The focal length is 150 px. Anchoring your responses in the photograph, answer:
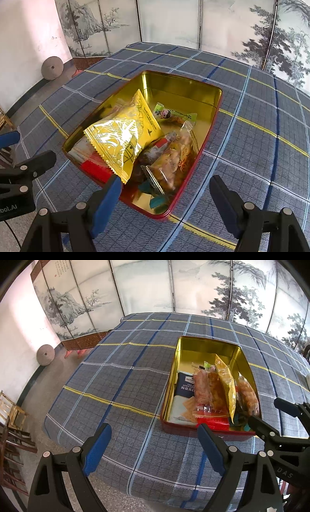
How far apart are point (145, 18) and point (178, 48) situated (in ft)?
2.30

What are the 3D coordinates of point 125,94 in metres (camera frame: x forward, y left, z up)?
(0.282, 0.059, 0.062)

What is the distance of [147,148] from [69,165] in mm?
158

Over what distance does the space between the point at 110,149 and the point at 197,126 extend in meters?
0.16

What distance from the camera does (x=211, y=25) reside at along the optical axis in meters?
0.77

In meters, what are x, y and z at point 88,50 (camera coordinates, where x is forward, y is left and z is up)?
(1.552, 0.860, 0.979)

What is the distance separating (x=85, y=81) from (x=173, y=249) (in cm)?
49.0

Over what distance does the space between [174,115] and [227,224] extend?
210 millimetres

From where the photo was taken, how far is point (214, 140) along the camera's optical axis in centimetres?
22.7

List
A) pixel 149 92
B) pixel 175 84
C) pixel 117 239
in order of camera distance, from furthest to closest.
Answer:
pixel 149 92, pixel 175 84, pixel 117 239

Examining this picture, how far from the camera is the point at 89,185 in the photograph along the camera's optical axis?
0.19 metres

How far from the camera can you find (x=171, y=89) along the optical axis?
30.9 cm

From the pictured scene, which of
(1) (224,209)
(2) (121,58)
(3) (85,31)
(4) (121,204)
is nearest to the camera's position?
(1) (224,209)

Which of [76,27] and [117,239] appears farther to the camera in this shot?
[76,27]

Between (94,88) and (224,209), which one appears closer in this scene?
(224,209)

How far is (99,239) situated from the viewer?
135 millimetres

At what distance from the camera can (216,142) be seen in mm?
224

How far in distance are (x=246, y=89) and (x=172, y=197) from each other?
34.3 cm

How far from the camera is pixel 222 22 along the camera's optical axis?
0.70 metres

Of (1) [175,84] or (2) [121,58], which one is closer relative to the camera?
(1) [175,84]

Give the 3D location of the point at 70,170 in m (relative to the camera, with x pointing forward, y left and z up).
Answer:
(0.211, 0.148, -0.074)

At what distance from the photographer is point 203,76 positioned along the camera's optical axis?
36.9cm

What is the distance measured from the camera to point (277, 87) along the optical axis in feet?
1.11
